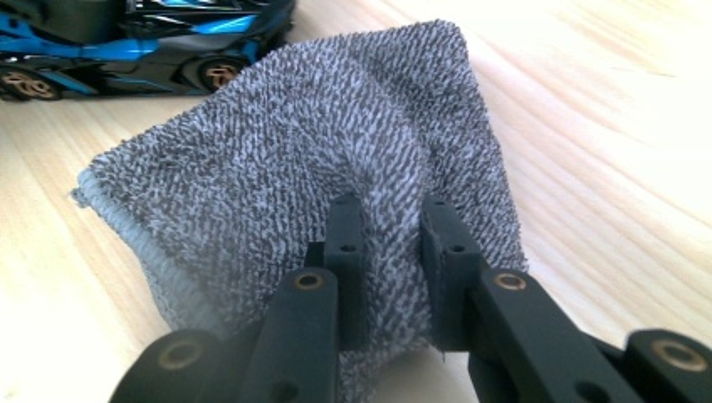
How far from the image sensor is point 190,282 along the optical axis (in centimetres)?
8.2

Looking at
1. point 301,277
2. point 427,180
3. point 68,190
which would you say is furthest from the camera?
point 68,190

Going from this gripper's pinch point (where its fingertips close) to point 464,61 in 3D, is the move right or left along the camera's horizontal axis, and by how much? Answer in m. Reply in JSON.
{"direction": "right", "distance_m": 0.022}

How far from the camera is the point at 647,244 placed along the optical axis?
4.81 inches

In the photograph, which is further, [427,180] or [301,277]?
[427,180]

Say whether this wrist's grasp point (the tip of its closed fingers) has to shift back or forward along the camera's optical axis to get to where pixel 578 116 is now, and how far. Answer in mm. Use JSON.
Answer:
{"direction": "forward", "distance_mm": 30}

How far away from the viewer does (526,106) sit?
145 millimetres

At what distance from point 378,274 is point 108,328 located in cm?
10.6

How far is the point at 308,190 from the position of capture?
0.088m

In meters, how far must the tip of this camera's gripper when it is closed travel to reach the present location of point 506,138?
0.064

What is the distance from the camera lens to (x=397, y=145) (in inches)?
3.41

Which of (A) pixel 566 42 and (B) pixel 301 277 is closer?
(B) pixel 301 277

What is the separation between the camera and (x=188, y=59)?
0.139 metres

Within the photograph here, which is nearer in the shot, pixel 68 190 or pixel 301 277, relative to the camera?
pixel 301 277

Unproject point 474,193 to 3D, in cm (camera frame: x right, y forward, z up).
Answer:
(3.0, 9.2, 0.2)

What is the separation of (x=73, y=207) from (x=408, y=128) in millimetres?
136

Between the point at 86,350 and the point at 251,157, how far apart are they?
0.094 meters

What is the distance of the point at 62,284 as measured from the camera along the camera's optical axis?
0.131 m

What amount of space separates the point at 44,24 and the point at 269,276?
13.7 cm

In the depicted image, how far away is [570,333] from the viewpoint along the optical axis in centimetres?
5.3

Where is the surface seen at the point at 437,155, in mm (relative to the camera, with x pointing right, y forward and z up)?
(21, 95, 12)

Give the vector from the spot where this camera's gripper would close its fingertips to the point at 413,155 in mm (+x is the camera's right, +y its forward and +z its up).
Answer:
(5, -26, 17)

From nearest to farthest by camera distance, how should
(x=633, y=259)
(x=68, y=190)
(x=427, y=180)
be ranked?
(x=427, y=180)
(x=633, y=259)
(x=68, y=190)

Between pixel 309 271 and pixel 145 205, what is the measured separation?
0.165 ft

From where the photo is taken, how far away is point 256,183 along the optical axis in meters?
0.089

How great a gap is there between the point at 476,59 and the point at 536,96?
3.0 cm

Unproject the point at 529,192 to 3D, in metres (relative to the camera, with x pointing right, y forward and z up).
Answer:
(0.063, 0.132, 0.003)
